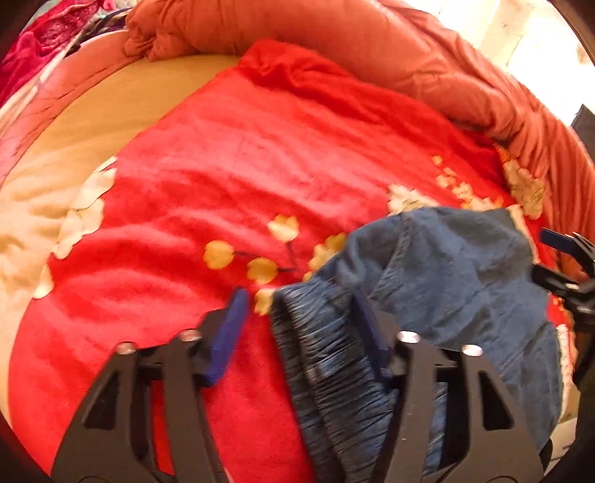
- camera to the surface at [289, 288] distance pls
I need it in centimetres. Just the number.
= 11.1
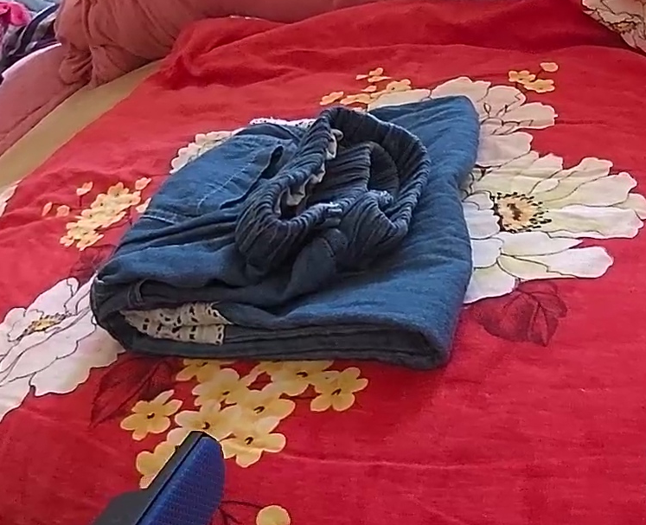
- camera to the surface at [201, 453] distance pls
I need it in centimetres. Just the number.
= 10.7
